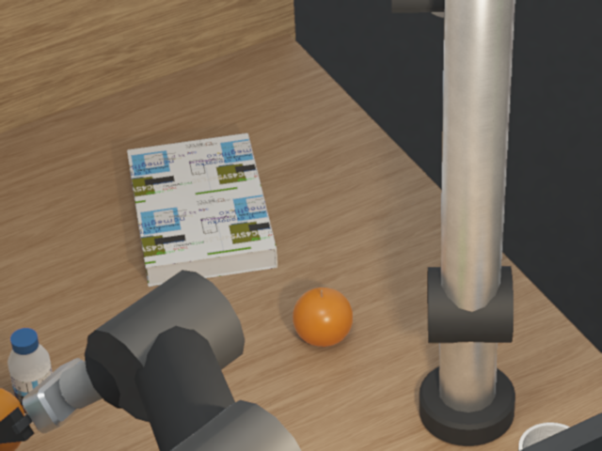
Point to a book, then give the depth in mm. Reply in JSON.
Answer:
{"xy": [201, 209], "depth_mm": 2239}

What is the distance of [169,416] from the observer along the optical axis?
5.071 ft

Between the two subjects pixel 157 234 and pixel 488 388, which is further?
pixel 157 234

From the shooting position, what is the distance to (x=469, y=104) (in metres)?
1.643

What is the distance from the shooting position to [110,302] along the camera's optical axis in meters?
2.163

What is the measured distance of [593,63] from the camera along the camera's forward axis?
3.868m

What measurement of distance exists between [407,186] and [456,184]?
22.88 inches

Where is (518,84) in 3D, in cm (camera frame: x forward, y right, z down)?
(382.3, 47.1, -30.6)

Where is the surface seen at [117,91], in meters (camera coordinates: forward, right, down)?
(2.488, -0.259, -0.189)

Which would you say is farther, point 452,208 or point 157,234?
point 157,234

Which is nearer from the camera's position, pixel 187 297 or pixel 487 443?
pixel 187 297

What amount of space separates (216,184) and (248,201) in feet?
0.181

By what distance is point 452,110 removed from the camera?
1.660 meters

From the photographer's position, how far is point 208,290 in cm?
168.7

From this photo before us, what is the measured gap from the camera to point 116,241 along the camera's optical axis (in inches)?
88.52

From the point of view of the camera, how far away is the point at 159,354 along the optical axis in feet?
5.326

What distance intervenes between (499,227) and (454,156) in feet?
0.377

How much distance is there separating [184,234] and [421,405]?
1.350 ft
